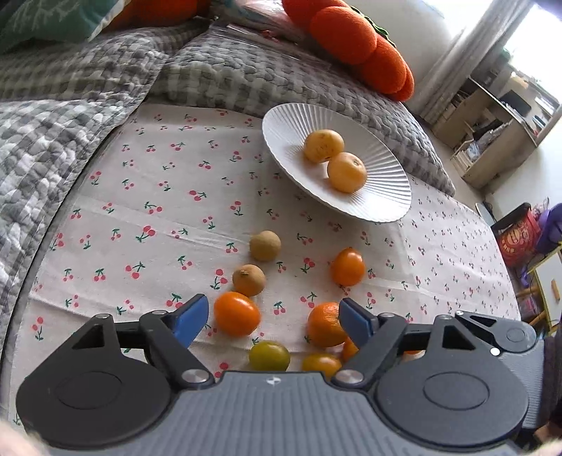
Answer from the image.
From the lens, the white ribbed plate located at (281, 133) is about 12.1 in away.
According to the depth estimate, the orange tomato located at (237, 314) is 7.0 in from the camera.
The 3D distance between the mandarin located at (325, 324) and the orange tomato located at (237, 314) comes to 2.7 in.
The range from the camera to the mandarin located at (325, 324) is 7.6 in.
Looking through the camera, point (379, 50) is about 14.4 in away.
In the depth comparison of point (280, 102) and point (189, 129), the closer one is point (189, 129).
